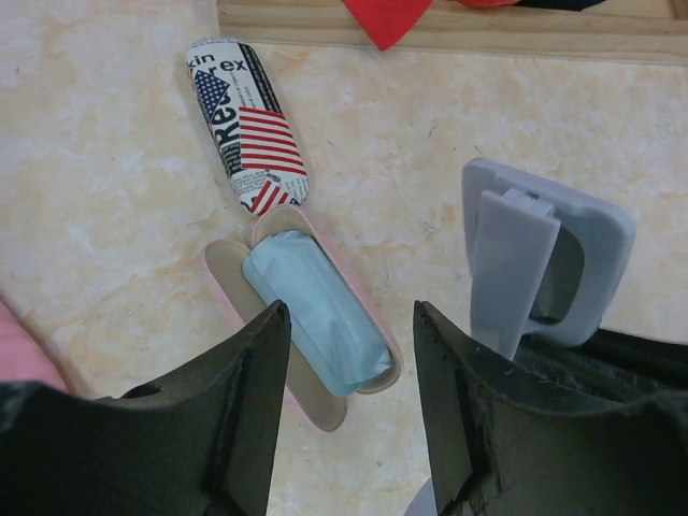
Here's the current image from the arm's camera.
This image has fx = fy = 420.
> I'm trying to figure out how much farther back point (x=448, y=112) is than the open pink case at pixel (x=223, y=274). Any idea (centimetres)? Answer in a sentence.
How much farther point (x=448, y=112) is than the open pink case at pixel (x=223, y=274) from the camera: 12.1 cm.
> Which is farther from the spot the photo was taken from, point (x=65, y=144) or point (x=476, y=330)? Answer in a sentence.
In terms of distance to the camera, between point (x=65, y=144) and point (x=476, y=330) the larger belongs to point (x=65, y=144).
> From where the camera stands, is point (x=262, y=433) or point (x=95, y=317) closer? Answer in a sentence.
Out of point (x=262, y=433) and point (x=95, y=317), closest to the camera is point (x=262, y=433).
> Give me the range from the camera to the light-blue cloth at pixel (x=313, y=306). (Unit: centimetres) Answer in a sentence.
The light-blue cloth at pixel (x=313, y=306) sits 33.3 cm from the camera.
> camera to point (x=353, y=497) distance pls
(Unit: centimetres) Tell me briefly.
The depth of point (x=353, y=497) is 32.0 cm.
> How far does the camera sit from point (x=633, y=28) (centimetres)? Tell me briefly.
Along the camera's viewing axis, point (x=633, y=28) is 43.7 cm out.
> What distance is there between the open pink case at pixel (x=223, y=274) and the light-blue cloth at pixel (x=313, y=306) (centimetres)? Answer in a sentence.
Measured point to point, the open pink case at pixel (x=223, y=274) and the light-blue cloth at pixel (x=313, y=306) are 7.6 cm apart.
